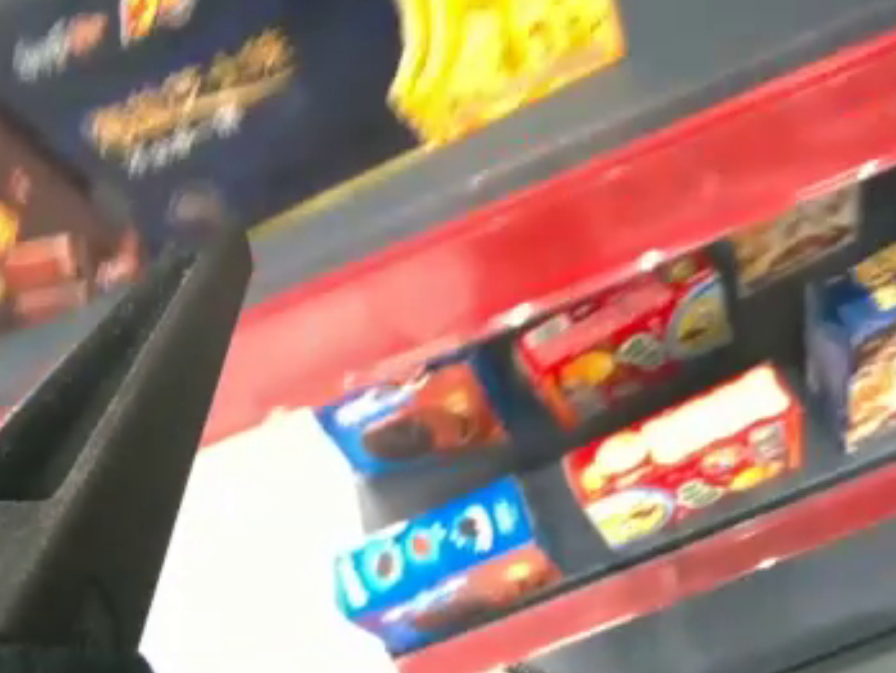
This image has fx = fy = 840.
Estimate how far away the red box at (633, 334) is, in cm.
58.9
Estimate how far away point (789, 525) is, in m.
0.579
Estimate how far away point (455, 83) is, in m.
0.249
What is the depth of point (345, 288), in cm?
25.3
